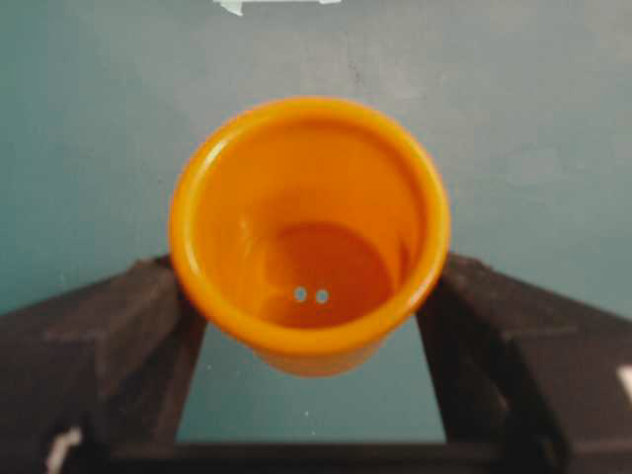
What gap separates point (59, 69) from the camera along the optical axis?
0.311 m

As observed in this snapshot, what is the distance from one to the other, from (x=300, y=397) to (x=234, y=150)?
0.124 metres

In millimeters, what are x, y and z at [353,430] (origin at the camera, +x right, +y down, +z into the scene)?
(17, 70, 221)

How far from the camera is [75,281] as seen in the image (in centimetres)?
24.6

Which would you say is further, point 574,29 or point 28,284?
point 574,29

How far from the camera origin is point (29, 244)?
0.840 feet

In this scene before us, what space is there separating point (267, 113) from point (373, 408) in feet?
0.434

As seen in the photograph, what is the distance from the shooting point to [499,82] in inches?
11.62

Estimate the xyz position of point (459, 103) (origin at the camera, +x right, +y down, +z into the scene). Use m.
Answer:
(0.071, -0.060, 0.289)

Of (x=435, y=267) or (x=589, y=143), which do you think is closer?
(x=435, y=267)

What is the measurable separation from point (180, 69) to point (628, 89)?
0.213 meters

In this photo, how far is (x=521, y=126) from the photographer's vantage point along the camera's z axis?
280mm

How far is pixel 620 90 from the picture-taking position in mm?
291

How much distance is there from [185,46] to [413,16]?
11.7 cm

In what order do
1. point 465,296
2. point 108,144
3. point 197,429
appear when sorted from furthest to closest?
point 108,144, point 197,429, point 465,296

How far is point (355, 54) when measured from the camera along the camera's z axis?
30.8 cm

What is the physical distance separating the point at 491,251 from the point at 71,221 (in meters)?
0.171

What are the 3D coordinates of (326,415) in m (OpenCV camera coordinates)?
(0.008, 0.065, 0.223)

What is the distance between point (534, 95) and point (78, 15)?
236 millimetres

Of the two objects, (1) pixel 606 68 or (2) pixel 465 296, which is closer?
(2) pixel 465 296

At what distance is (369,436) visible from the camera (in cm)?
21.8

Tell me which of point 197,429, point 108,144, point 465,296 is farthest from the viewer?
point 108,144

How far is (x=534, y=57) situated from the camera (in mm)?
303
